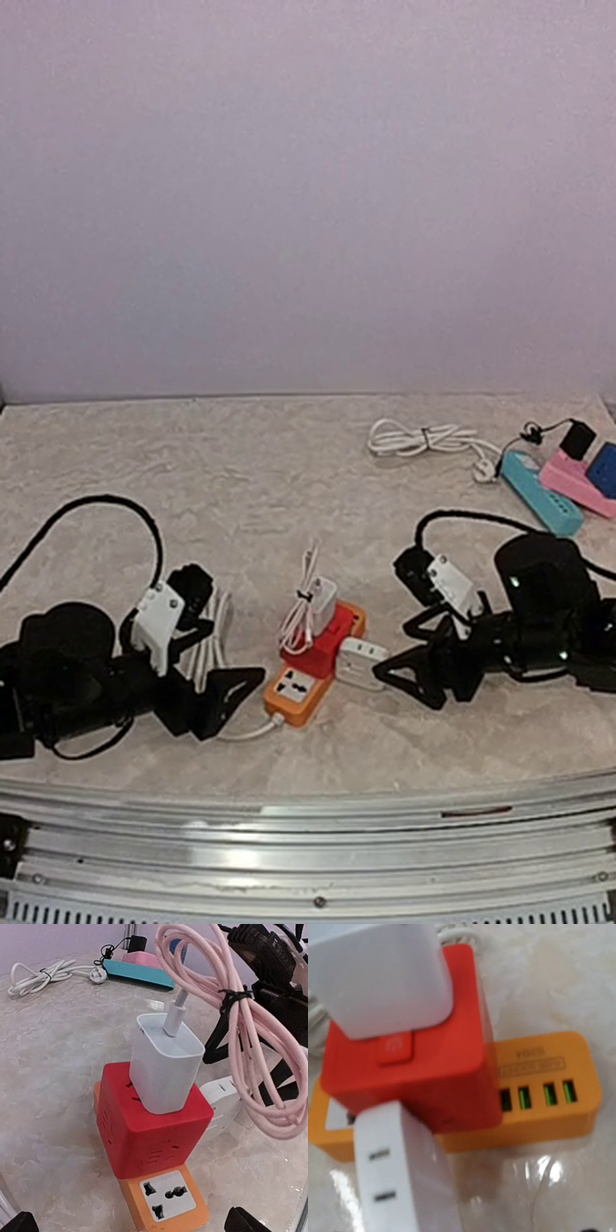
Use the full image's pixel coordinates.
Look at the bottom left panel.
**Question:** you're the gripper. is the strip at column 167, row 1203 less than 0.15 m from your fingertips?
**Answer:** Yes.

